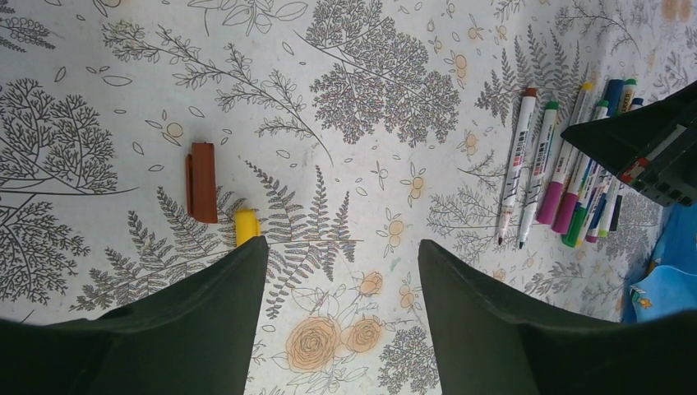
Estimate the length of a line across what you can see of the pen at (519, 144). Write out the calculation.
Actual span: about 13.5 cm
Endpoints: (499, 244), (531, 88)
Span in pixels = sqrt((531 - 499)^2 + (244 - 88)^2) = 159 px
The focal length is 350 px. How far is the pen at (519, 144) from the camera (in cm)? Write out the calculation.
Depth = focal length * actual span / span in pixels = 350 * 13.5 / 159 = 29.7 cm
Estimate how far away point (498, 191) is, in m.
0.30
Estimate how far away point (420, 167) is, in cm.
25.9
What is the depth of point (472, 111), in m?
0.28
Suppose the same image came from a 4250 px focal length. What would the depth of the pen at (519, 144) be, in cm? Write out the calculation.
Depth = focal length * actual span / span in pixels = 4250 * 13.5 / 159 = 360.8 cm
